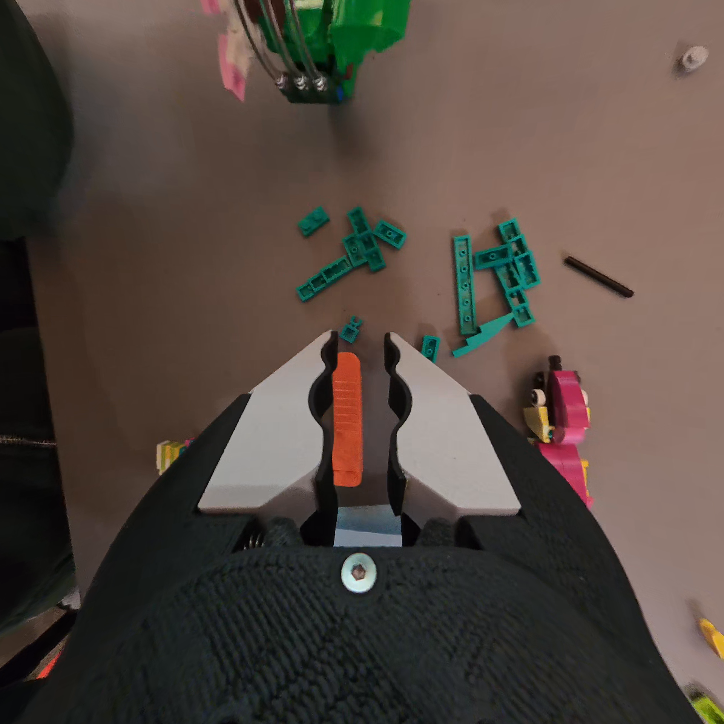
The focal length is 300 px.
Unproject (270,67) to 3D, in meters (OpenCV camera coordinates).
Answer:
(-0.034, -0.110, 0.114)

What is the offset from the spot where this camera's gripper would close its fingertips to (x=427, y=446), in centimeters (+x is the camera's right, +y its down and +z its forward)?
(1.7, 3.5, -7.6)

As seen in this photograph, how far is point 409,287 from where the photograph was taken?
15.9 cm

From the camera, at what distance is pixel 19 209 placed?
0.590ft

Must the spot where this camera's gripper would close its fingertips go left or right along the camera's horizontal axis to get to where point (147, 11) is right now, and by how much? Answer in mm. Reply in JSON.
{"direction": "left", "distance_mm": 121}

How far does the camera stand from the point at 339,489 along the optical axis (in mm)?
178

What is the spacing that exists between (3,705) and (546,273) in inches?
27.92

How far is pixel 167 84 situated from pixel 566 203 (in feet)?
0.738

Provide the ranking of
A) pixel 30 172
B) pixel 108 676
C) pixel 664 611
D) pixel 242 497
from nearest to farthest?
pixel 108 676 < pixel 242 497 < pixel 664 611 < pixel 30 172

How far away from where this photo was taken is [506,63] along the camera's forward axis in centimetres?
13.9

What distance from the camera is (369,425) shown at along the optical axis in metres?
0.170

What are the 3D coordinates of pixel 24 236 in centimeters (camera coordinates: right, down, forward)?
(-23.5, -8.7, 21.2)

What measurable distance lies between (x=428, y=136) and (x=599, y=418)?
160 millimetres

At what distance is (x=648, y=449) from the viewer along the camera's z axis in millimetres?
143

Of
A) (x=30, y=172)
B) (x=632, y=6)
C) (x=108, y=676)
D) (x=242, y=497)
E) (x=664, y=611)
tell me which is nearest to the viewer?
(x=108, y=676)

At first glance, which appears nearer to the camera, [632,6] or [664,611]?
[632,6]

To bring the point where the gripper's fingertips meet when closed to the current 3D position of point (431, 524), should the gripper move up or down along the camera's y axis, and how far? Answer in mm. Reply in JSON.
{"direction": "down", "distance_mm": 46}

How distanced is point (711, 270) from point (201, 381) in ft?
0.863

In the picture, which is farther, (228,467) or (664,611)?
(664,611)

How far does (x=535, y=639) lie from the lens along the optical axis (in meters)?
0.043

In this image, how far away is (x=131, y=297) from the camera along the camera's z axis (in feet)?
0.634

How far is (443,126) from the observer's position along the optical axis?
14.7cm

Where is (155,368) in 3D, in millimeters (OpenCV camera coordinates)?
(-133, 4, 195)

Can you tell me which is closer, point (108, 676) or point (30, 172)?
point (108, 676)

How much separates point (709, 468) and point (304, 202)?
0.234m

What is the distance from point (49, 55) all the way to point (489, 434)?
324 millimetres

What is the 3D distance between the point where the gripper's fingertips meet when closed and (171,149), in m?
0.158
